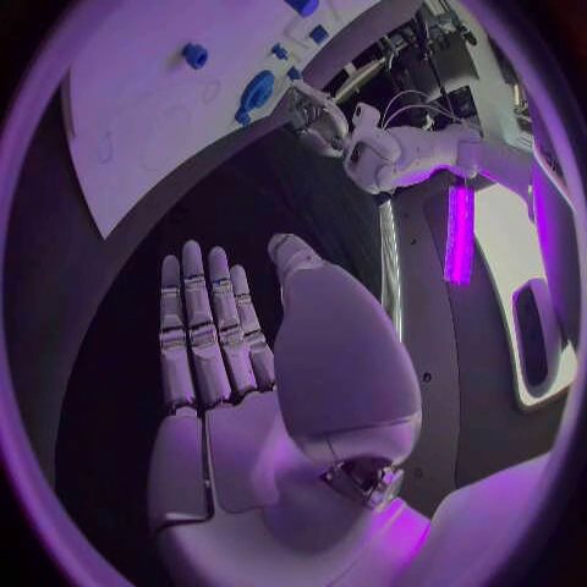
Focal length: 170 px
viewer distance to the spot at (424, 247) = 173 centimetres
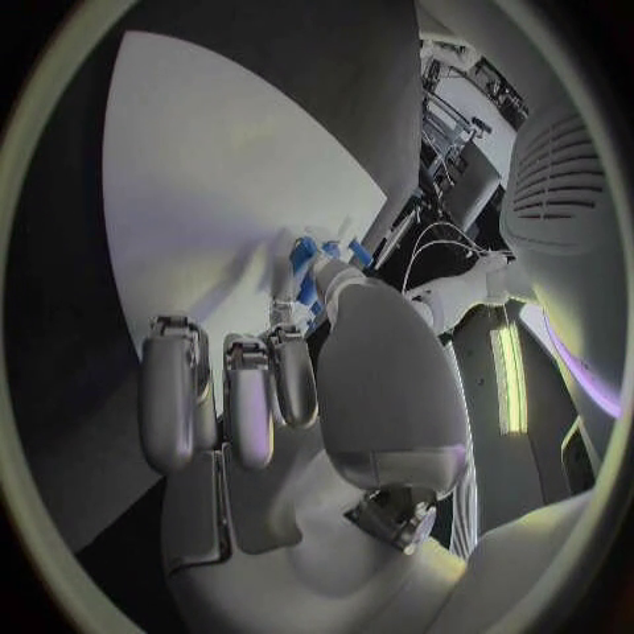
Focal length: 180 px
viewer distance to the spot at (197, 196) = 6 centimetres
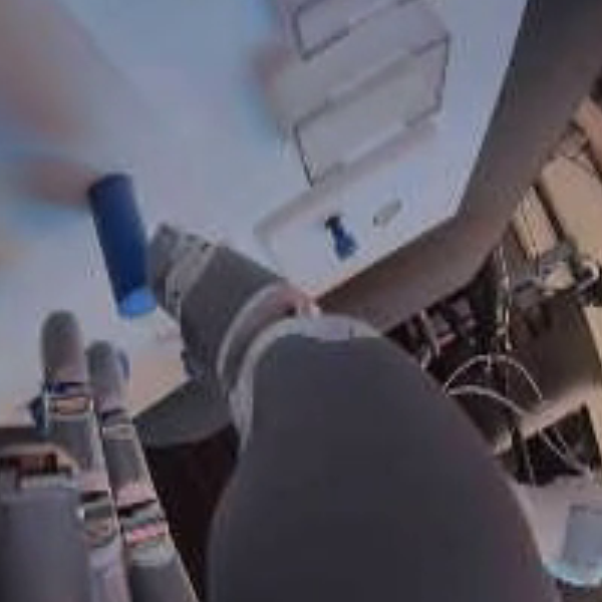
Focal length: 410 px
viewer distance to the spot at (290, 55) = 14 centimetres
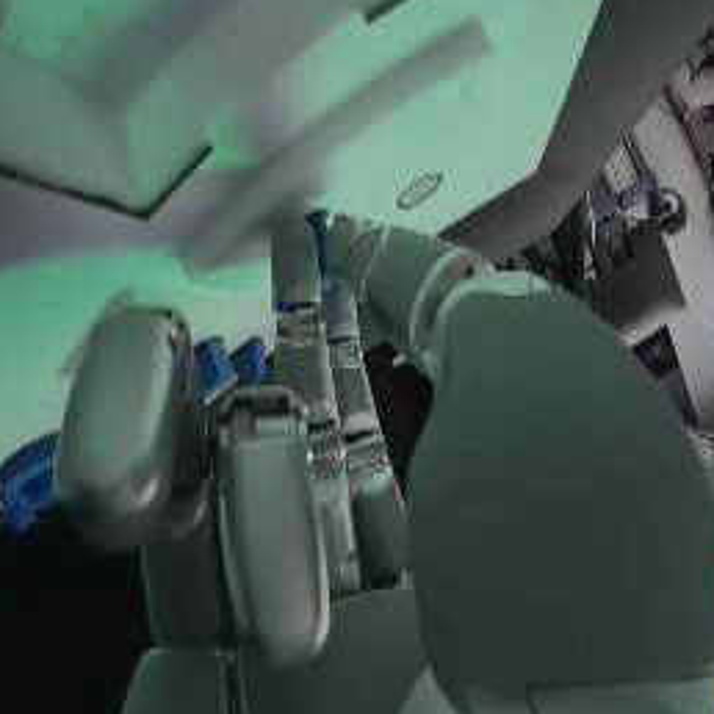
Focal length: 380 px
viewer distance to the spot at (178, 269) = 12 centimetres
